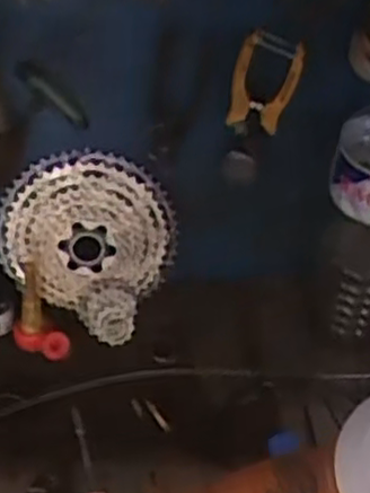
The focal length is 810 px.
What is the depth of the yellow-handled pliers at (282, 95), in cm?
78.0
